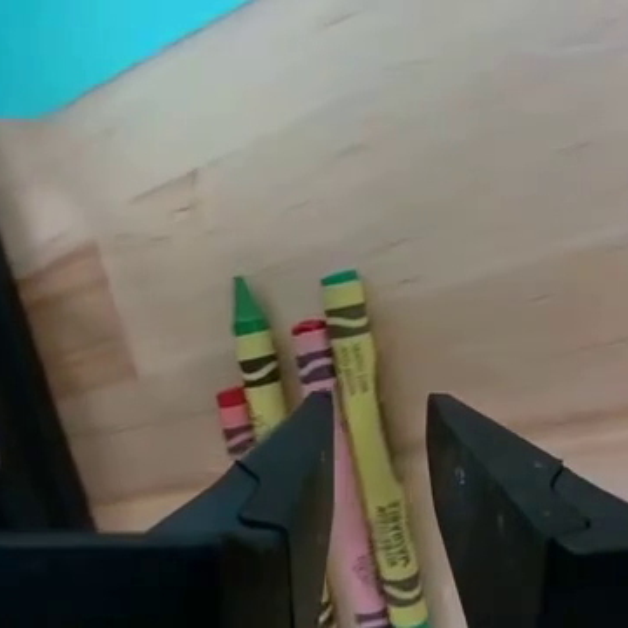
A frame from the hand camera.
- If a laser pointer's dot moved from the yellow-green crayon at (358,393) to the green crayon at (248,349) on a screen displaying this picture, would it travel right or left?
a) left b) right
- a) left
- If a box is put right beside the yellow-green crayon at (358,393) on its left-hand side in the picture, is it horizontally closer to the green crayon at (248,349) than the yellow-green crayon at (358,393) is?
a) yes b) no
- a) yes
